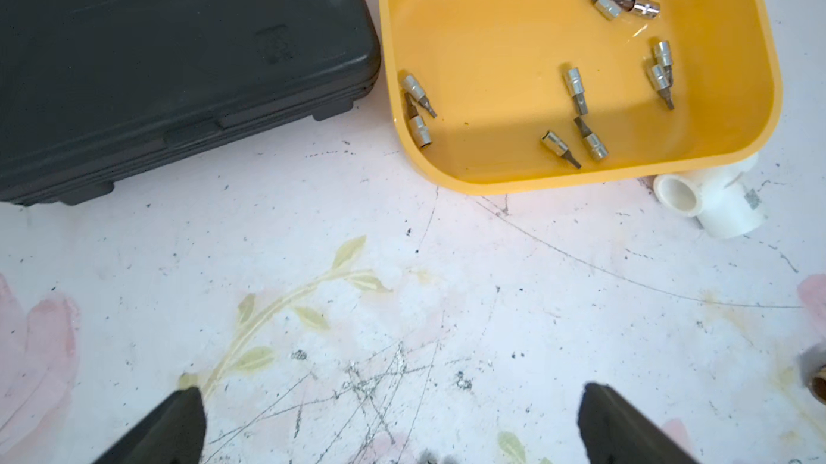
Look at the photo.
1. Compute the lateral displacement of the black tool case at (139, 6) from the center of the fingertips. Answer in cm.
13.5 left
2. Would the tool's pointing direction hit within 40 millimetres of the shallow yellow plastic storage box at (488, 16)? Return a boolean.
False
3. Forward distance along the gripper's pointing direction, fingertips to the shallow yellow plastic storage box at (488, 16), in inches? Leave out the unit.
10.2
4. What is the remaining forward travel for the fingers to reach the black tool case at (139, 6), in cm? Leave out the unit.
17.0
